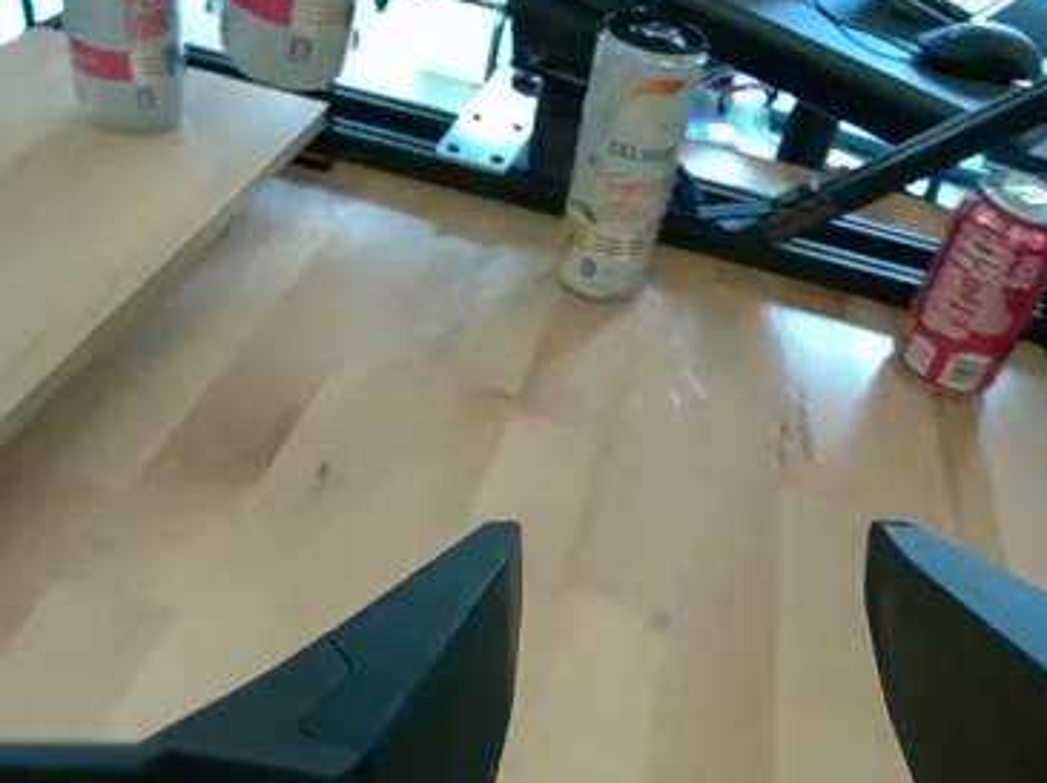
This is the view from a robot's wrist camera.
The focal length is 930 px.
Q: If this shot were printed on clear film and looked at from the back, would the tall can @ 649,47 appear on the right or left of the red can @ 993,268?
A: Right
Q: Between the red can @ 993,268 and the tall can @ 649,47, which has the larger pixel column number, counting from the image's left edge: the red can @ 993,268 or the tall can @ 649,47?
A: The red can
